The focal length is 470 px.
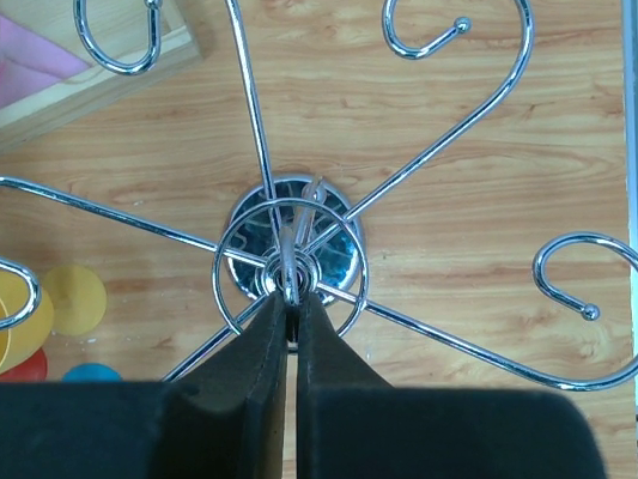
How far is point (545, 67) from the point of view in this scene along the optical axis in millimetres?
496

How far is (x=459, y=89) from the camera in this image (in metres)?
0.493

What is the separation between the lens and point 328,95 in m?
0.488

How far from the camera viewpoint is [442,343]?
1.638 ft

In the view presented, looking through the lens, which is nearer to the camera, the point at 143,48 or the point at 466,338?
the point at 143,48

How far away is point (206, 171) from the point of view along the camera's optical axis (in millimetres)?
485

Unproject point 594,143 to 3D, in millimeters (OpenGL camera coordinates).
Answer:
(296, 104, -500)

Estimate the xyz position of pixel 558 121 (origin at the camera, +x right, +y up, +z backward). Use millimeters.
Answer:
(256, 126, -498)

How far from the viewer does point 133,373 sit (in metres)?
0.487

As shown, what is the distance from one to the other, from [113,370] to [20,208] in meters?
0.194

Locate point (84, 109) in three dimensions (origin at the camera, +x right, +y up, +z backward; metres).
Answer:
(-0.236, 0.131, -0.466)

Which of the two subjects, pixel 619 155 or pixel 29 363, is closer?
pixel 29 363

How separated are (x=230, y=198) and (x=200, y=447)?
45.6cm

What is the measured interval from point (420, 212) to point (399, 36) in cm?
18.6

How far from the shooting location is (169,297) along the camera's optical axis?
1.596 feet

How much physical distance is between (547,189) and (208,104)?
370 millimetres

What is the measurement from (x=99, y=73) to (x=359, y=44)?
257 mm

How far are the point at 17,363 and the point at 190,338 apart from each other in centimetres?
17.1

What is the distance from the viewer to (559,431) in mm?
31

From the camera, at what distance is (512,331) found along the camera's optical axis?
1.644ft
